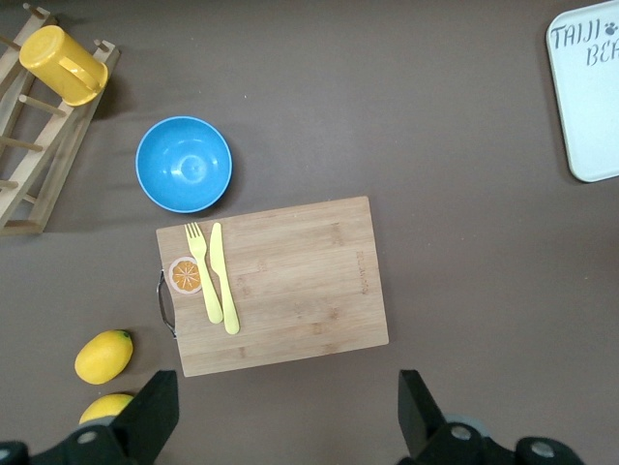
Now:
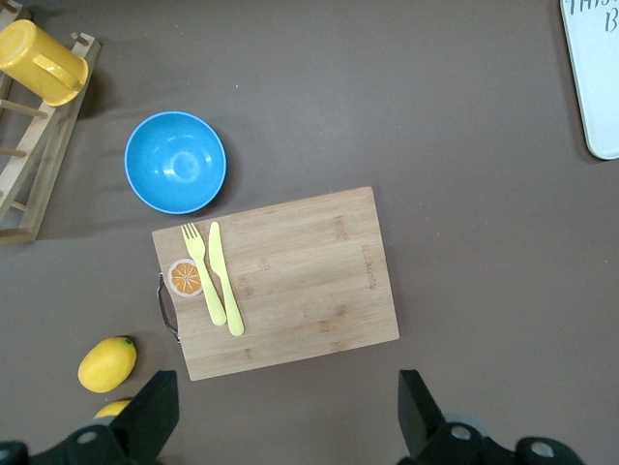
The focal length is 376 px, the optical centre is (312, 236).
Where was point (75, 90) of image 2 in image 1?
[94, 92]
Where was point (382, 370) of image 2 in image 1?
[371, 374]
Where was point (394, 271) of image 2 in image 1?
[386, 278]
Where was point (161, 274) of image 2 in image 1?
[162, 271]
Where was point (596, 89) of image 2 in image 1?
[578, 116]
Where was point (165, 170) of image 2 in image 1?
[173, 171]
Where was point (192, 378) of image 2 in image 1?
[186, 374]
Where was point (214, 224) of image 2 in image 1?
[216, 225]
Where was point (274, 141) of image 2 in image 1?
[277, 150]
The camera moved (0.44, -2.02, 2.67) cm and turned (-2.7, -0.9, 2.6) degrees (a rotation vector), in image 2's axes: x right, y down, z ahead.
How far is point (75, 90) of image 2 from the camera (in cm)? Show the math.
Same point in image 1: (94, 92)
Lens distortion: small
With the camera's turn undone = (94, 92) rotated by (2.7, 0.9, -2.6) degrees = (91, 83)
Shift in x = 91 - 75 = 16 px
Pixels from centre = 91 - 312 = -221 px
Depth = (focal length × move right - pixels from centre × move ahead) / shift = (376 × 0.44 - (-221) × 2.67) / 16 = (165.44 - (-590.07)) / 16 = 755.51 / 16 = 47.2 cm
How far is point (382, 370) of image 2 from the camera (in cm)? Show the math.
Same point in image 1: (371, 374)
Lens distortion: small
With the camera's turn undone = (371, 374) rotated by (2.7, 0.9, -2.6) degrees = (382, 352)
Shift in y = 352 - 370 = -18 px
Pixels from centre = 352 - 236 = 116 px
Depth = (focal length × move down - pixels from centre × move ahead) / shift = (376 × (-2.02) - 116 × 2.67) / (-18) = (-759.52 - 309.72) / (-18) = -1069.24 / (-18) = 59.4 cm
